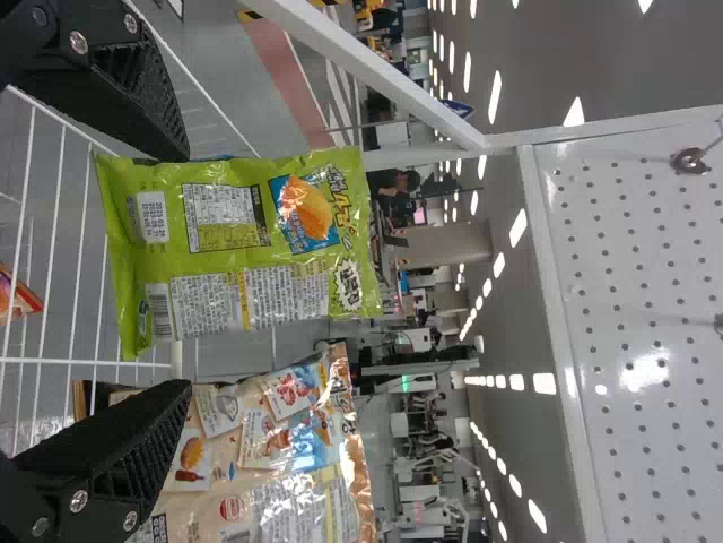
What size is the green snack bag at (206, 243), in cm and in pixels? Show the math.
True size ≈ 21.9 cm
Edges: (111, 257), (368, 221)
Apparent size = √((368 - 111)² + (257 - 221)²) = 260 px
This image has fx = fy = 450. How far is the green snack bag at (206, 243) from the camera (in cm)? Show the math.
Distance from the camera = focal length × true size / apparent size = 450 × 21.9 / 260 = 37.9 cm
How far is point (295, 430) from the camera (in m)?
0.333
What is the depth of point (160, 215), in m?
0.346
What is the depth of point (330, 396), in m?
0.370
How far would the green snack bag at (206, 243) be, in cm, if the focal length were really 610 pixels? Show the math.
Distance from the camera = focal length × true size / apparent size = 610 × 21.9 / 260 = 51.4 cm
